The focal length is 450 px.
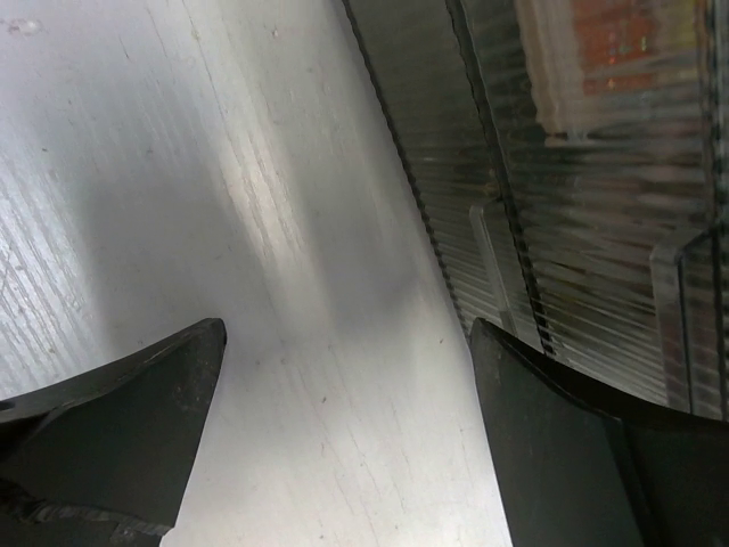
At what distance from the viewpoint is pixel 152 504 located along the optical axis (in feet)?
0.330

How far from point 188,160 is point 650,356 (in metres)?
0.130

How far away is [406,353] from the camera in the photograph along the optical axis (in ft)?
0.603

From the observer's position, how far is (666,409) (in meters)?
0.077

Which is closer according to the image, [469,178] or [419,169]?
[469,178]

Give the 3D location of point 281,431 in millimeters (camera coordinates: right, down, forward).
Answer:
(-32, 58, 170)

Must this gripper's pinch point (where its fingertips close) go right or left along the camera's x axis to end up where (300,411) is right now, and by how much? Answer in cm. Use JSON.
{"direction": "left", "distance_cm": 1.9}

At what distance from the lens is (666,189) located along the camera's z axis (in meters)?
0.072

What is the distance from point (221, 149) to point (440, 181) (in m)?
0.068

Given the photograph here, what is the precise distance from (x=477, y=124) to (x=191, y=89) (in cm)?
8.2

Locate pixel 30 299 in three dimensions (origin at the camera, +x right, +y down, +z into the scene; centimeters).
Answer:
(-9.6, 0.5, 12.6)

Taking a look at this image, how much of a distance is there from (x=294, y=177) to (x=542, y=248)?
0.081 metres

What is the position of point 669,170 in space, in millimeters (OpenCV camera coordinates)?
(48, -17, 70)

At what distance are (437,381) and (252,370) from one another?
8.1 centimetres

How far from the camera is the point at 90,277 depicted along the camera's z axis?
0.131m

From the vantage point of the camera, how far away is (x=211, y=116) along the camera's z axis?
0.132 metres

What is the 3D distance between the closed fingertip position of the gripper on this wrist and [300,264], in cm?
2.8

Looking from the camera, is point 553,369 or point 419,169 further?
point 419,169

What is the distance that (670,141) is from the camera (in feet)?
0.221

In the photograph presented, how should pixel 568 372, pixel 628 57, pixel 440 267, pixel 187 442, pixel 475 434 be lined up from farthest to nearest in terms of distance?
1. pixel 475 434
2. pixel 440 267
3. pixel 187 442
4. pixel 568 372
5. pixel 628 57

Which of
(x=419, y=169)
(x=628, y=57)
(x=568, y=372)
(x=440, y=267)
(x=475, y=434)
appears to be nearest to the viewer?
(x=628, y=57)

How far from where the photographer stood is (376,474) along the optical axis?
195 millimetres

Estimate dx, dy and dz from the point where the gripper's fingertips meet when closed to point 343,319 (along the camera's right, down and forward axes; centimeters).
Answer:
(-0.2, -0.2, 1.8)

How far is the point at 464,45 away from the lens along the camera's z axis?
0.097 metres

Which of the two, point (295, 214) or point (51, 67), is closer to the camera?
point (51, 67)

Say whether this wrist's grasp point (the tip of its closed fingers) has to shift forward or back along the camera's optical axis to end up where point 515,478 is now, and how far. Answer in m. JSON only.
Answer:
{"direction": "back", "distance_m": 0.044}

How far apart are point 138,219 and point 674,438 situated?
0.136 metres
